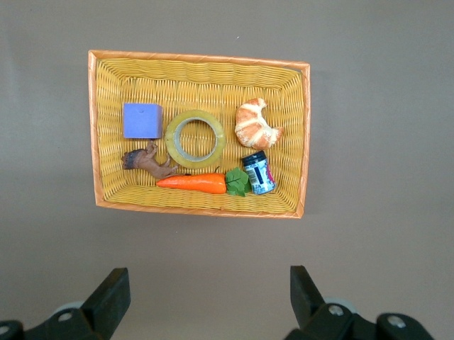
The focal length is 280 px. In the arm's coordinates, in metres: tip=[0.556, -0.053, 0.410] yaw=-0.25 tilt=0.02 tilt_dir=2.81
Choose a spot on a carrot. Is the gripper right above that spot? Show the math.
Carrot: pixel (211, 183)
Where the gripper would land: (225, 180)
Gap right in the picture ≈ -0.027 m
Gap up in the picture ≈ -0.007 m
Picture right, in the arm's axes = (cos(yaw), sin(yaw)) = (cos(-0.25), sin(-0.25)) = (0.969, -0.247)
Picture up, in the arm's axes = (-sin(yaw), cos(yaw)) = (0.247, 0.969)
Move = gap right × picture right + gap up × picture up = -0.027 × (0.969, -0.247) + (-0.007) × (0.247, 0.969) = (-0.028, 0.000) m
Goal = tip + move = (0.556, -0.053) + (-0.028, 0.000) = (0.528, -0.053) m
Length of the move = √((-0.028)² + 0.000²) = 0.028 m
Lined up (within 0.02 m)? 0.028 ≥ 0.02, so no
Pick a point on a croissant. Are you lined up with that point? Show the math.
Croissant: pixel (254, 134)
Where the gripper would land: (225, 180)
Gap right in the picture ≈ 0.055 m
Gap up in the picture ≈ 0.087 m
Picture right, in the arm's axes = (cos(yaw), sin(yaw)) = (cos(-0.25), sin(-0.25)) = (0.969, -0.247)
Picture up, in the arm's axes = (-sin(yaw), cos(yaw)) = (0.247, 0.969)
Move = gap right × picture right + gap up × picture up = 0.055 × (0.969, -0.247) + 0.087 × (0.247, 0.969) = (0.075, 0.071) m
Goal = tip + move = (0.556, -0.053) + (0.075, 0.071) = (0.631, 0.018) m
Length of the move = √(0.075² + 0.071²) = 0.103 m
Lined up (within 0.02 m)? 0.103 ≥ 0.02, so no
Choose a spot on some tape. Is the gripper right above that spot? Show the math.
Tape: pixel (191, 162)
Where the gripper would land: (225, 180)
Gap right in the picture ≈ -0.064 m
Gap up in the picture ≈ 0.035 m
Picture right, in the arm's axes = (cos(yaw), sin(yaw)) = (cos(-0.25), sin(-0.25)) = (0.969, -0.247)
Picture up, in the arm's axes = (-sin(yaw), cos(yaw)) = (0.247, 0.969)
Move = gap right × picture right + gap up × picture up = -0.064 × (0.969, -0.247) + 0.035 × (0.247, 0.969) = (-0.053, 0.050) m
Goal = tip + move = (0.556, -0.053) + (-0.053, 0.050) = (0.503, -0.003) m
Length of the move = √((-0.053)² + 0.050²) = 0.073 m
Lined up (within 0.02 m)? 0.073 ≥ 0.02, so no
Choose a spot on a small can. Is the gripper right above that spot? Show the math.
Small can: pixel (256, 164)
Where the gripper would land: (225, 180)
Gap right in the picture ≈ 0.059 m
Gap up in the picture ≈ 0.029 m
Picture right, in the arm's axes = (cos(yaw), sin(yaw)) = (cos(-0.25), sin(-0.25)) = (0.969, -0.247)
Picture up, in the arm's axes = (-sin(yaw), cos(yaw)) = (0.247, 0.969)
Move = gap right × picture right + gap up × picture up = 0.059 × (0.969, -0.247) + 0.029 × (0.247, 0.969) = (0.064, 0.014) m
Goal = tip + move = (0.556, -0.053) + (0.064, 0.014) = (0.620, -0.039) m
Length of the move = √(0.064² + 0.014²) = 0.066 m
Lined up (within 0.02 m)? 0.066 ≥ 0.02, so no
